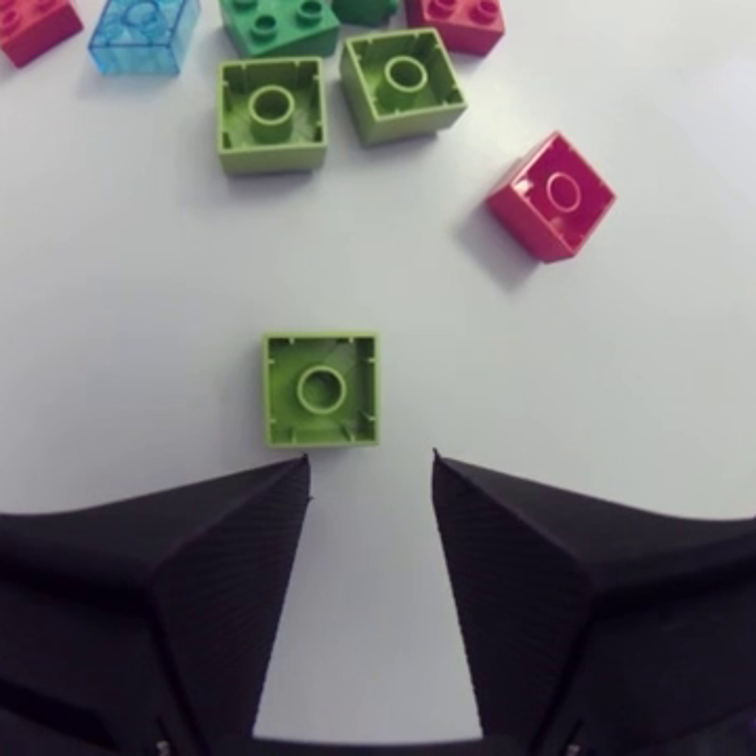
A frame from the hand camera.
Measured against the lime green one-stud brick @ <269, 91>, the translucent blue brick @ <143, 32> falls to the left in the image.
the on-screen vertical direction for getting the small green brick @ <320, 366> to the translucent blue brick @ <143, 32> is up
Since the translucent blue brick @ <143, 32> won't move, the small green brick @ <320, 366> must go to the left in the image to meet it.
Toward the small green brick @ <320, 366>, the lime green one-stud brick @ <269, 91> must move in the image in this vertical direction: down.
